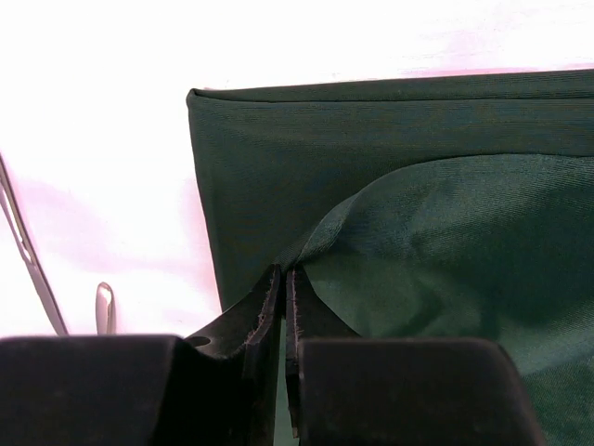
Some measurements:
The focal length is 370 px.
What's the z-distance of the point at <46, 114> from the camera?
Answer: around 21.6 cm
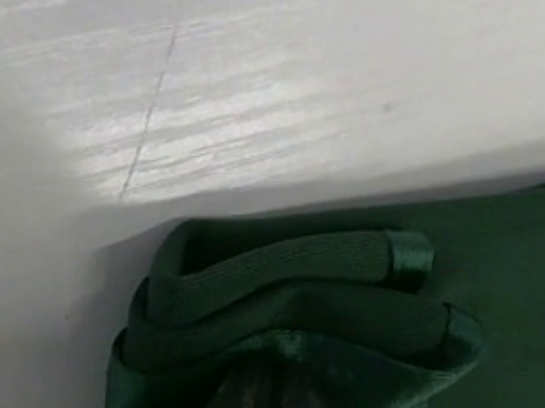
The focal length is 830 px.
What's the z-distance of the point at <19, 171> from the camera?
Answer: around 12.4 cm
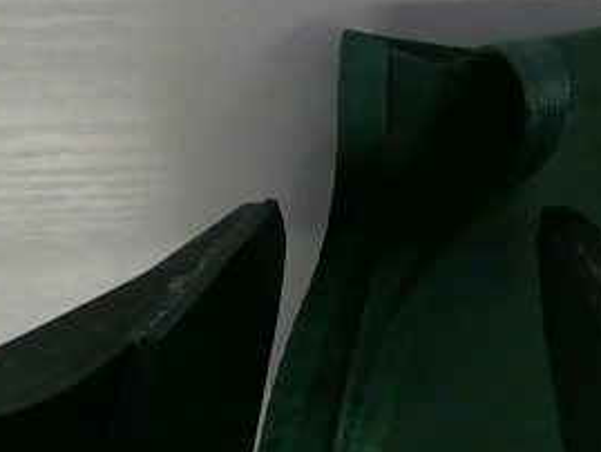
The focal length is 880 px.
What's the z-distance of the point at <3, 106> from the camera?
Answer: around 16.0 cm
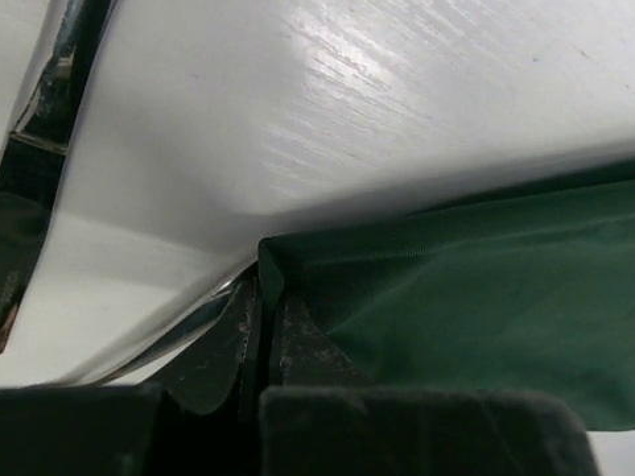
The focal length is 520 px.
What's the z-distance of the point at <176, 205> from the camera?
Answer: around 13.0 cm
